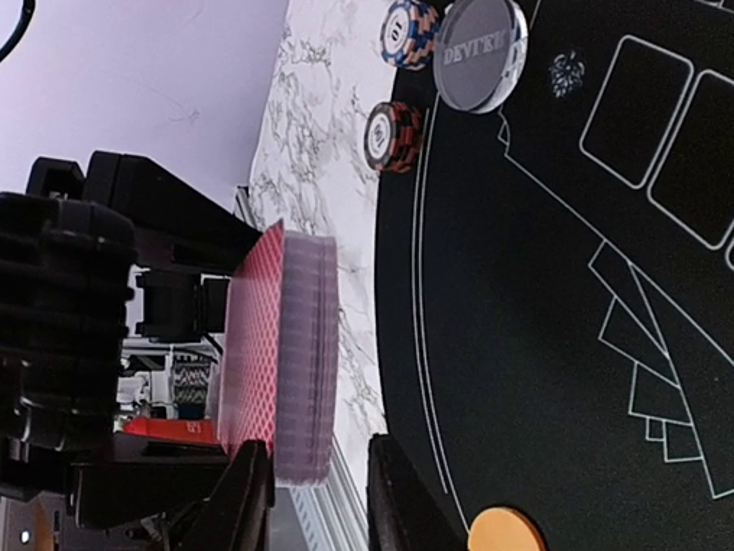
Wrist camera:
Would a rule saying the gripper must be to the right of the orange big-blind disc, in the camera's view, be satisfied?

no

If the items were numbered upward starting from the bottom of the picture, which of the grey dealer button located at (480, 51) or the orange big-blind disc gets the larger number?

the grey dealer button

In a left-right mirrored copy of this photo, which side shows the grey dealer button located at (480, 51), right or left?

left

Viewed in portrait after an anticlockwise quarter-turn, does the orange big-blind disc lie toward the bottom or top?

top

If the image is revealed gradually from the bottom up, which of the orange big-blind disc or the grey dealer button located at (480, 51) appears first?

the orange big-blind disc

